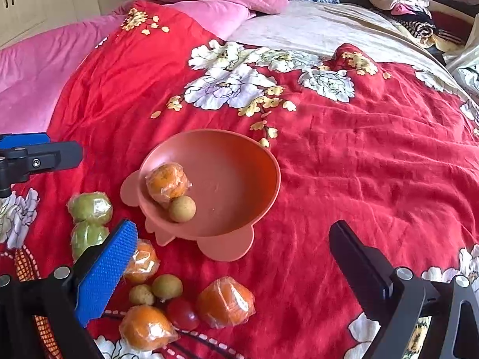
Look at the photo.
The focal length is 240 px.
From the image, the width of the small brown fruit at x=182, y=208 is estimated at 3 centimeters.
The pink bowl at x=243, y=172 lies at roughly 26 centimeters from the camera.
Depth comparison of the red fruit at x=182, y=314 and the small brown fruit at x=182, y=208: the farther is the small brown fruit.
